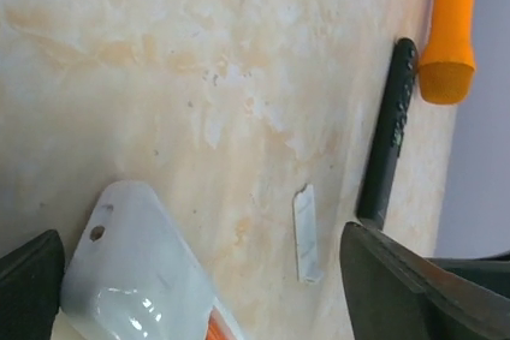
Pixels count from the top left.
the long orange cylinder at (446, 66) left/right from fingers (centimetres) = 21.1 right
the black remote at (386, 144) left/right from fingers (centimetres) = 13.4 right
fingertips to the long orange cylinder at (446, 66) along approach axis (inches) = 11.3
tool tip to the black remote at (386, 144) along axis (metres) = 0.188
